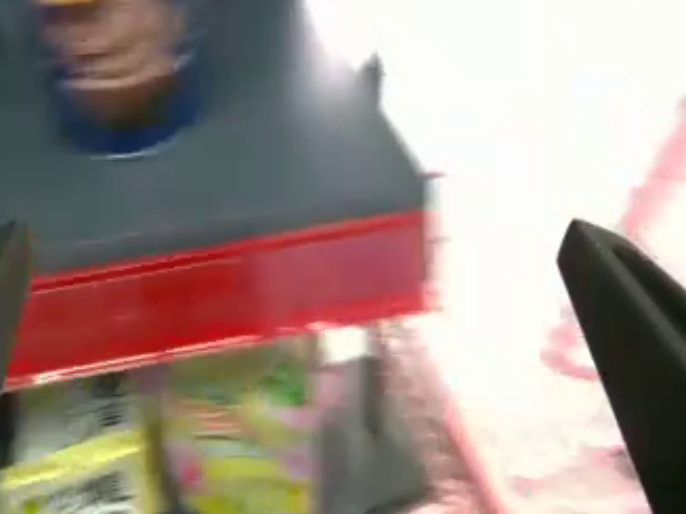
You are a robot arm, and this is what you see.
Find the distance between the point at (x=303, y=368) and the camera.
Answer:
46.0 cm.
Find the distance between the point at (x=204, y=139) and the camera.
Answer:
30.4 cm.
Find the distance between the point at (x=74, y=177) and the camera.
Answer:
28.3 cm.
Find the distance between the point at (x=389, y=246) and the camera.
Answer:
29.0 cm.
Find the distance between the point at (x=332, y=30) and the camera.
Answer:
37.6 cm.
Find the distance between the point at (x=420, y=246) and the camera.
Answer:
29.5 cm.
